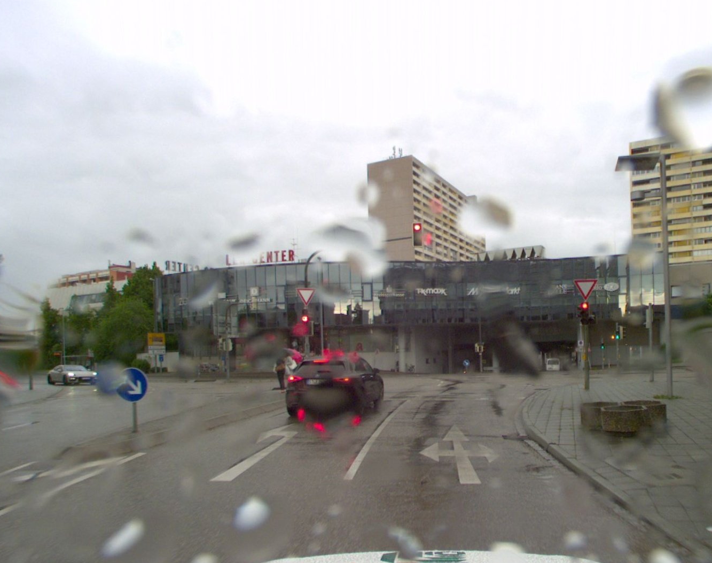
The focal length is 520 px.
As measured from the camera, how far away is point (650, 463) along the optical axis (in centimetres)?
589

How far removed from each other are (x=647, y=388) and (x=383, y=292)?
42.3 meters

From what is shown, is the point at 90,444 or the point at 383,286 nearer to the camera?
the point at 90,444

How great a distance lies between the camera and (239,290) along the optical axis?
61830 millimetres

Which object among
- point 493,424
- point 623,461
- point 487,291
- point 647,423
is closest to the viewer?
point 623,461

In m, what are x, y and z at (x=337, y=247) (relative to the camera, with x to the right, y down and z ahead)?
(-0.56, -1.33, 21.99)

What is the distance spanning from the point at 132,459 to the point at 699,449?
7.88 meters

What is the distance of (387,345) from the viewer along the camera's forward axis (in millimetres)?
62434

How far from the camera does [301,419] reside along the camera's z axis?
38.1 feet

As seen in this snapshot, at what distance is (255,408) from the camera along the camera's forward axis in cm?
1301

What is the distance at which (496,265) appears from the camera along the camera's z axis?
192 ft

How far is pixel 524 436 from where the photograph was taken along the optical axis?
914cm

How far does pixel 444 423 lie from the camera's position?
410 inches

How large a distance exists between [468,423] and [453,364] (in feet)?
205

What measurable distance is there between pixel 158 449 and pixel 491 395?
1056 centimetres

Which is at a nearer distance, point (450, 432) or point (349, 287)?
point (450, 432)

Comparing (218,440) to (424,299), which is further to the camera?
(424,299)

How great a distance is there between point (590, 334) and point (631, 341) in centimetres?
489

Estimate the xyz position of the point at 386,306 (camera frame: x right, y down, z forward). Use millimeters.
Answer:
(3777, 2828, 57875)

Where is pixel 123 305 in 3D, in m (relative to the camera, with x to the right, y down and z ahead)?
(-31.93, 3.72, 77.49)

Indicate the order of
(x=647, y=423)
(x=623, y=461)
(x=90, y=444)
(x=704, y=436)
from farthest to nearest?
(x=90, y=444) → (x=647, y=423) → (x=704, y=436) → (x=623, y=461)

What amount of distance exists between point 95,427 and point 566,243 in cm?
1557

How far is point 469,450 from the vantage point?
7.55 meters
